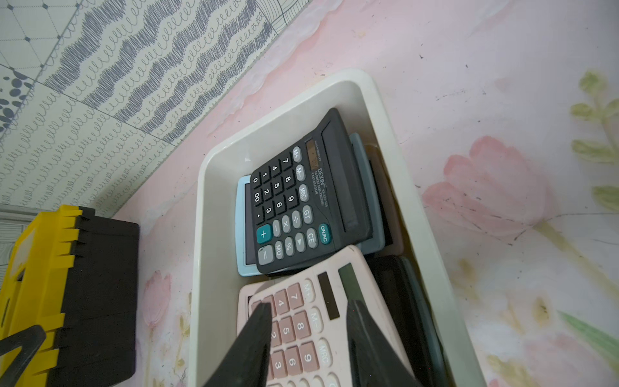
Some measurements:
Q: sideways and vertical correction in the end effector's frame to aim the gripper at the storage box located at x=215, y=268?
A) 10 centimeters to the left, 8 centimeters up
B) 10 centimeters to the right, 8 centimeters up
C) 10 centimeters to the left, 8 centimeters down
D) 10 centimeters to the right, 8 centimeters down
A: C) 10 centimeters to the left, 8 centimeters down
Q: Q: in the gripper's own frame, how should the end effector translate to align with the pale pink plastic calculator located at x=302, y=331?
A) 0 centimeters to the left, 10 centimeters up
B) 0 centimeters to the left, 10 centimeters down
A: B) 0 centimeters to the left, 10 centimeters down
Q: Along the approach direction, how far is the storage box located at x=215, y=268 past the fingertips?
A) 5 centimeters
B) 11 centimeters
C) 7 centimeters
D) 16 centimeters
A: B) 11 centimeters
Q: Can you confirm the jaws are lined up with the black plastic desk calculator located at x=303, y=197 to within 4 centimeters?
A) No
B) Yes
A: B) Yes
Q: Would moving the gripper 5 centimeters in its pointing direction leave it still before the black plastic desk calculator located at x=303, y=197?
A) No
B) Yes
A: B) Yes
